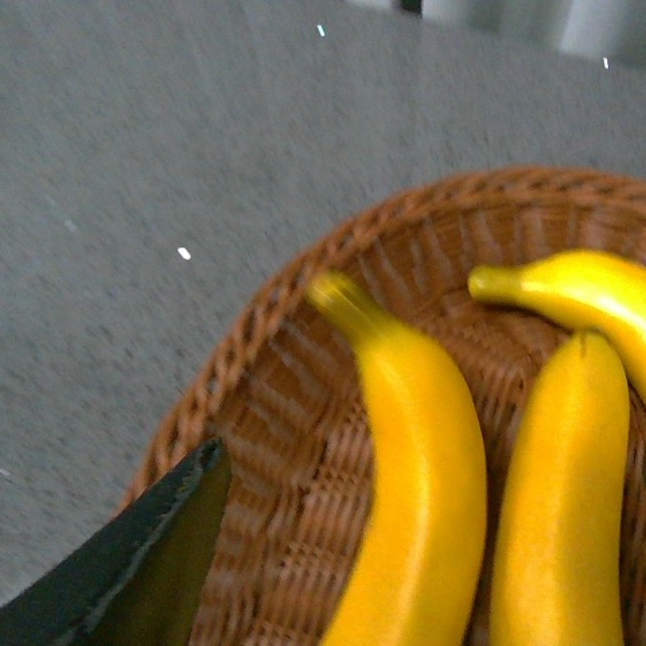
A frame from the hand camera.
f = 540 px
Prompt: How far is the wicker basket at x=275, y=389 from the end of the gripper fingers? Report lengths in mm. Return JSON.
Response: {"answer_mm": 124}

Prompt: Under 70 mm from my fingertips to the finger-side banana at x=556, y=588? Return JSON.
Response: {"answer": false}

